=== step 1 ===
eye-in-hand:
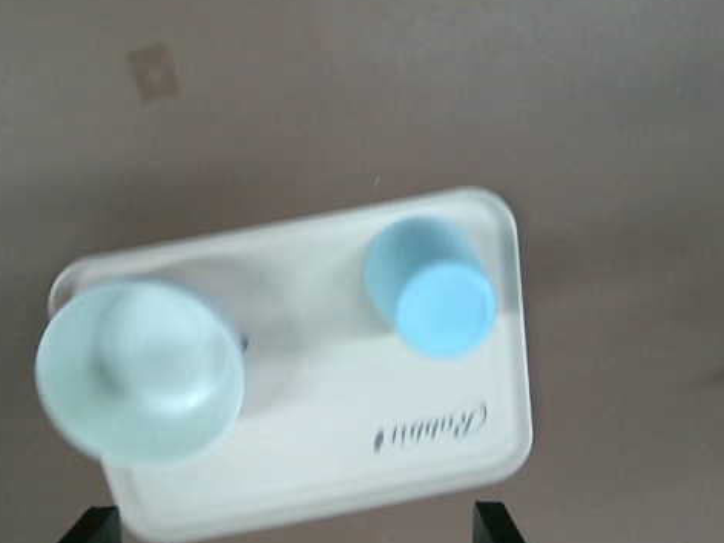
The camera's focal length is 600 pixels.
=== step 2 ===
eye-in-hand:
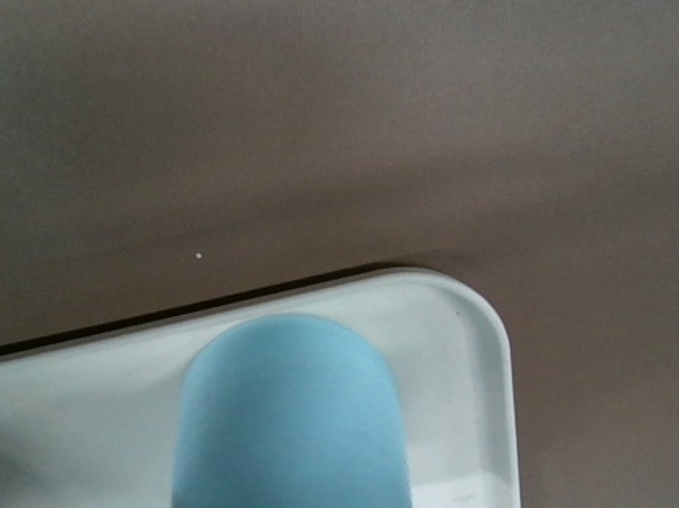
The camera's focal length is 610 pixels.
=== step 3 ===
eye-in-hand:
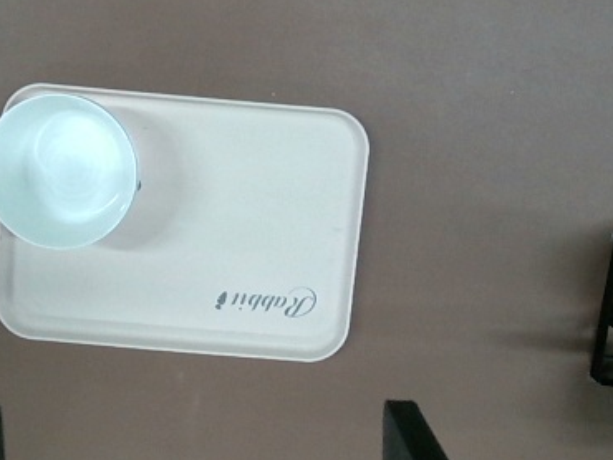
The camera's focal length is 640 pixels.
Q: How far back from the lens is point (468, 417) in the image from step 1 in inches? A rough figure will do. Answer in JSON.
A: {"estimate_in": 17}
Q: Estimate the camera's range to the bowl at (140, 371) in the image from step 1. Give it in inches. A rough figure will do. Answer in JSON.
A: {"estimate_in": 15}
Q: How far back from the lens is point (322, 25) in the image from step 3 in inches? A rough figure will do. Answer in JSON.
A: {"estimate_in": 21}
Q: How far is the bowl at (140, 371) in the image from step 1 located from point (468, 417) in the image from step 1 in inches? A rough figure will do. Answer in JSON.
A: {"estimate_in": 9}
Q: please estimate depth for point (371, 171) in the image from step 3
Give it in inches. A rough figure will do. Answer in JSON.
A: {"estimate_in": 22}
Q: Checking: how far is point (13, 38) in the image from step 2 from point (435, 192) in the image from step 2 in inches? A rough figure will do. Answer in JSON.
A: {"estimate_in": 5}
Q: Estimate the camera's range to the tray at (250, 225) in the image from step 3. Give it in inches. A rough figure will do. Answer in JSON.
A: {"estimate_in": 22}
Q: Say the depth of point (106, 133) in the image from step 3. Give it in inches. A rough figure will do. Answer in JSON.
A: {"estimate_in": 20}
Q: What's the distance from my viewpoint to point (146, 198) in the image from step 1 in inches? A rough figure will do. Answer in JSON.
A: {"estimate_in": 15}
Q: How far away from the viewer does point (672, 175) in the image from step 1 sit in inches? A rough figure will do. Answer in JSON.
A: {"estimate_in": 16}
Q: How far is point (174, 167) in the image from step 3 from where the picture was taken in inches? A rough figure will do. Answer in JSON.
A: {"estimate_in": 21}
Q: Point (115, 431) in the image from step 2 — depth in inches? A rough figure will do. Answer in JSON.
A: {"estimate_in": 8}
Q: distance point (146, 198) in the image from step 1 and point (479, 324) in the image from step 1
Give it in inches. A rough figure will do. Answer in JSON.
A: {"estimate_in": 9}
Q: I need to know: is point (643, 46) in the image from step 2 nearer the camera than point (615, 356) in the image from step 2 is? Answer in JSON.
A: {"estimate": true}
